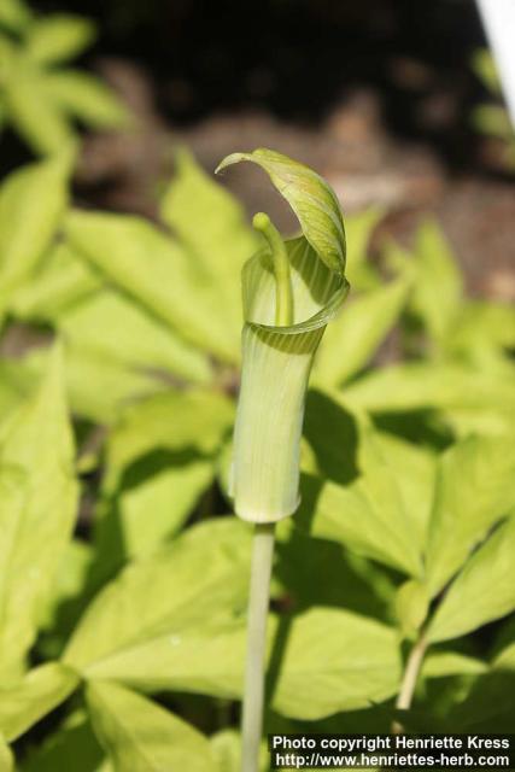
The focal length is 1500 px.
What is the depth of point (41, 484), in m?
0.47
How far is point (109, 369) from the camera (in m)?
0.61
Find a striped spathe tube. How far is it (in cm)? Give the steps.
Location: (284, 341)
Opposite edges: (258, 522), (305, 168)
Size in pixels = √((305 - 258)² + (522 - 168)²) = 357 px
Actual size ≈ 9.0 cm
Depth = focal length × actual size / size in pixels = 1500 × 9.0 / 357 = 37.8 cm
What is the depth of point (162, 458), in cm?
58.1
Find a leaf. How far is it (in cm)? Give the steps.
Location: (304, 661)
Opposite edges: (89, 668), (398, 661)
Size in pixels = √((398 - 89)² + (668 - 661)²) = 309 px
Actual size ≈ 9.4 cm
Depth = focal length × actual size / size in pixels = 1500 × 9.4 / 309 = 45.6 cm
